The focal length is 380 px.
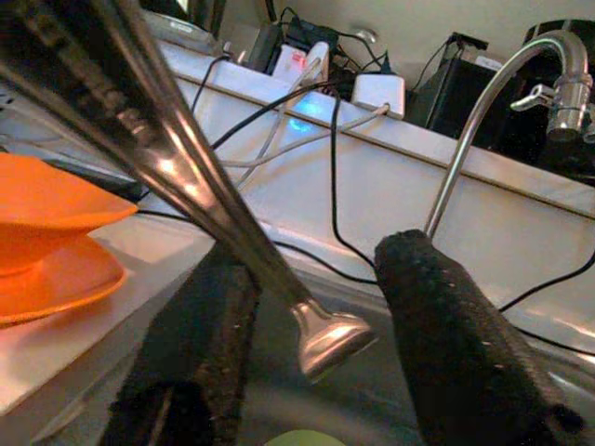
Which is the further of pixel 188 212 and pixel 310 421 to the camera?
pixel 310 421

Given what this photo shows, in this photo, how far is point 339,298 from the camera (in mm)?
461

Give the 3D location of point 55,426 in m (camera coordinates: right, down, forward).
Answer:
(-0.098, 0.085, 0.149)

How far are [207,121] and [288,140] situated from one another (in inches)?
4.73

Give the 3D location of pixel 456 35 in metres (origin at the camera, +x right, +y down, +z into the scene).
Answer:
(0.304, -0.349, 0.702)

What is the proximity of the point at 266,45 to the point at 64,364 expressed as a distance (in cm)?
51.4

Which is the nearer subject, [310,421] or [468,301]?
[468,301]

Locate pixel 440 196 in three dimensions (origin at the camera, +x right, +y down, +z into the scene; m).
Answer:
(0.186, -0.028, 0.484)

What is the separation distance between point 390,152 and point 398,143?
0.02m

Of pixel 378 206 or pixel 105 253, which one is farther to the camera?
pixel 378 206

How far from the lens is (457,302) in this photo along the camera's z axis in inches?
2.71

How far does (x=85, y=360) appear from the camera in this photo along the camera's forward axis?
0.19 meters

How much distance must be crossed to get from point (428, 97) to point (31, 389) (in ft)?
2.19

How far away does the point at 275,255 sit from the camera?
0.08 metres

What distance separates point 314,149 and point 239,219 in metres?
0.46

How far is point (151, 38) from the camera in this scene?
59 millimetres

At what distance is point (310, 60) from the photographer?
1.704 ft

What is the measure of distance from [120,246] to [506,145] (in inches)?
21.76

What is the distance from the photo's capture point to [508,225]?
54.1cm

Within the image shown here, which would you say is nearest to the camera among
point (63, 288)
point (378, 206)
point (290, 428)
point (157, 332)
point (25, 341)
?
point (157, 332)

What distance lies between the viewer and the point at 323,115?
0.51 meters

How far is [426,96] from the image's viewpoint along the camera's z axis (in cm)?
66.1

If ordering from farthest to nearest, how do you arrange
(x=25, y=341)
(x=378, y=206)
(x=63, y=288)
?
(x=378, y=206), (x=63, y=288), (x=25, y=341)
